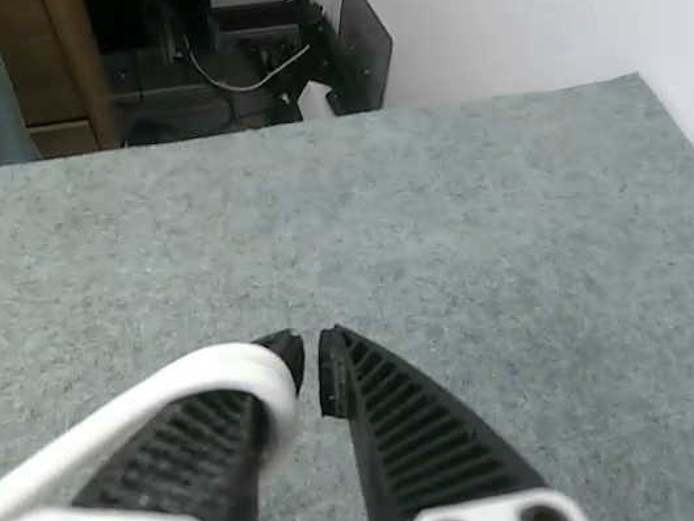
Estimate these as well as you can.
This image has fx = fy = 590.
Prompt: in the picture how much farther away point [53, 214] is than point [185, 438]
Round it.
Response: 30 cm.

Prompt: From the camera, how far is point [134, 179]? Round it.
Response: 42 cm.

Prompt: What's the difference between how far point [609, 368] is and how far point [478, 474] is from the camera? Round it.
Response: 27 cm.

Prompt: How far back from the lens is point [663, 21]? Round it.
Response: 48 cm.

